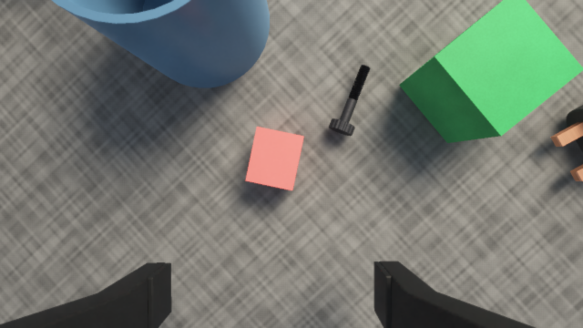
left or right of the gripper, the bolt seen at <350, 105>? Right.
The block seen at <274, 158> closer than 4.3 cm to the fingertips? No.
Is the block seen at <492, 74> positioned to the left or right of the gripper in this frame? Right.
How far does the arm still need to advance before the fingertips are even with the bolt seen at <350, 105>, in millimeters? About 35 mm.
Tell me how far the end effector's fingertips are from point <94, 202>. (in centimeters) About 12.8 cm.
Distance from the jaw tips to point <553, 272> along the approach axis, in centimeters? About 4.2 cm.
